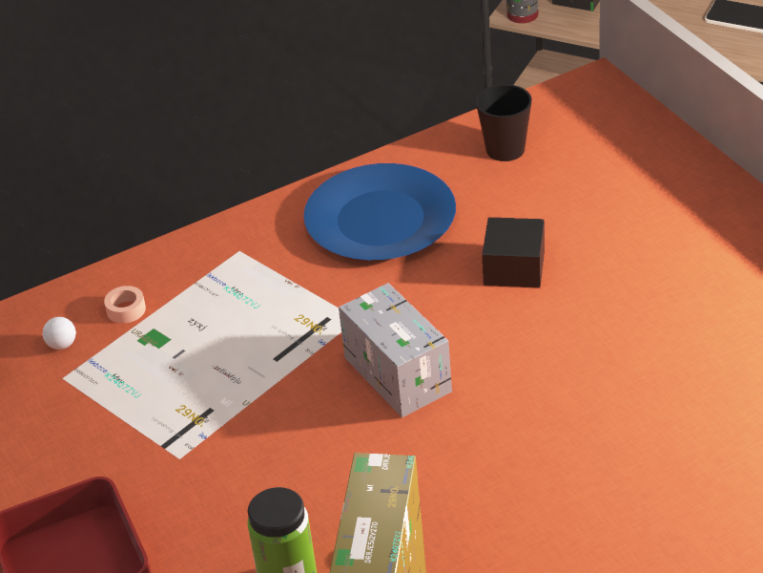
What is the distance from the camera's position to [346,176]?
2.337m

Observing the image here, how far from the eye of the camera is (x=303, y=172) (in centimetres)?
372.1

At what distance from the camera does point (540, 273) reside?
2.154 metres

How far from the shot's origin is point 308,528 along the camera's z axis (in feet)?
5.844

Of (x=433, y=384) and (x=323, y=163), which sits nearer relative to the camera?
(x=433, y=384)

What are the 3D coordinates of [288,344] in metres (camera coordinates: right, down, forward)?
(-0.113, 0.070, 2.123)

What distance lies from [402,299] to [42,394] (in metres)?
0.445

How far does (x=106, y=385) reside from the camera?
2.093 m

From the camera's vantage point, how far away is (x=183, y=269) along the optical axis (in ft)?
7.355

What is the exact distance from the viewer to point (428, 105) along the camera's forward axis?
3.868 metres

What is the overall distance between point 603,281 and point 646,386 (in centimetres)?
18.9

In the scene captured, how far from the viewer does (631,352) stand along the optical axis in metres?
2.068

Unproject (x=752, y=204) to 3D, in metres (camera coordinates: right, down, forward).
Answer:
(0.476, -0.105, 2.253)

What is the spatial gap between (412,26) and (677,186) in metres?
1.904

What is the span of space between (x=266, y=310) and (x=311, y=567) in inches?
17.71

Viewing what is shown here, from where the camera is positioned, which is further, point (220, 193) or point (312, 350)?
point (220, 193)

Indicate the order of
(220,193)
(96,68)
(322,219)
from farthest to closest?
(96,68) > (220,193) > (322,219)
